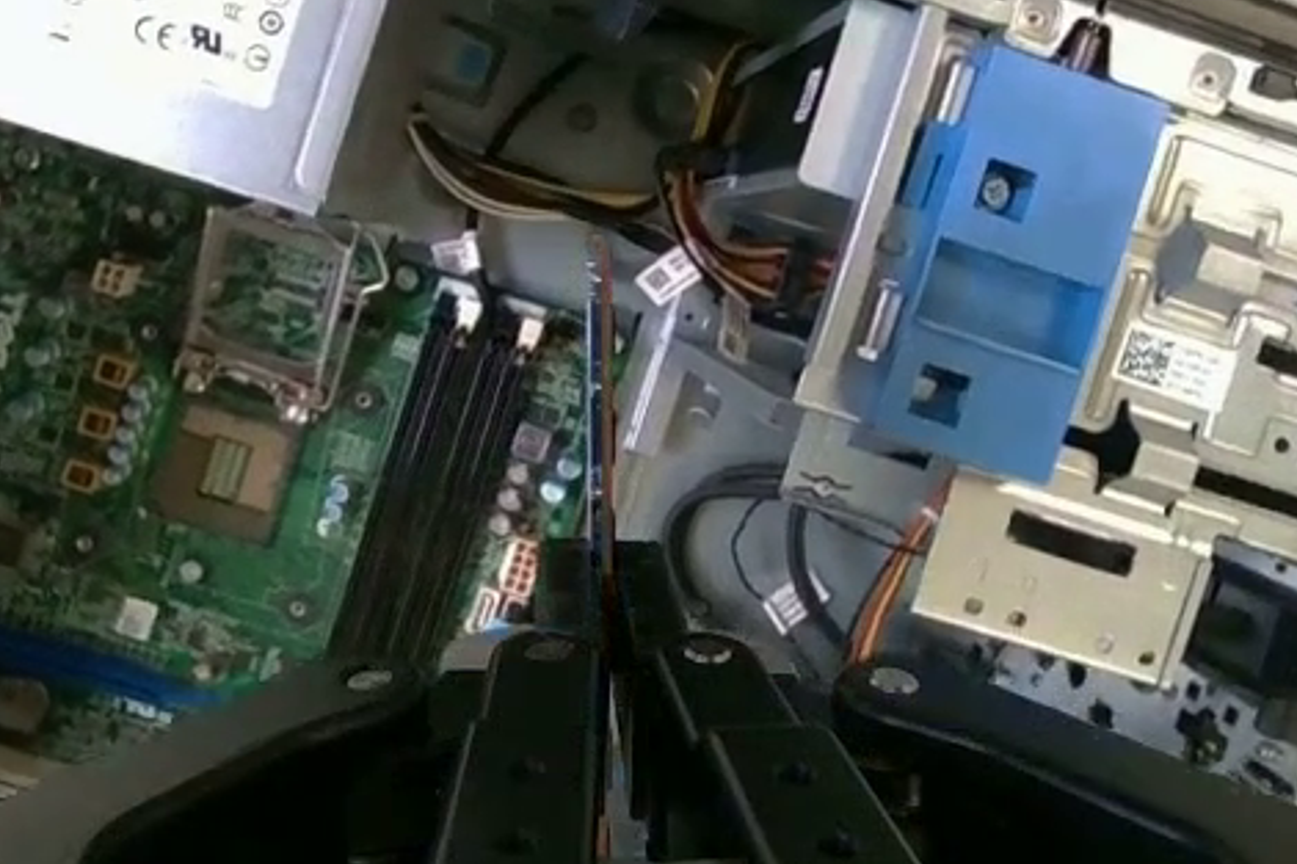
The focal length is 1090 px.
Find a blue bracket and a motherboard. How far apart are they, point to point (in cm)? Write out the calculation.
Blue bracket: pixel (1025, 189), depth ≈ 22.1 cm
Motherboard: pixel (202, 445), depth ≈ 36.5 cm
Offset in the image plane ≈ 22.3 cm
Depth offset = 36.5 - 22.1 = 14.4 cm
Straight-line distance = √(offset in the image plane² + depth offset²) = √(22.3² + 14.4²) = 26.5 cm
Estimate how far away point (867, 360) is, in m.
0.225
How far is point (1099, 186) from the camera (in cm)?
21.9
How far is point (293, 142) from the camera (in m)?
0.223
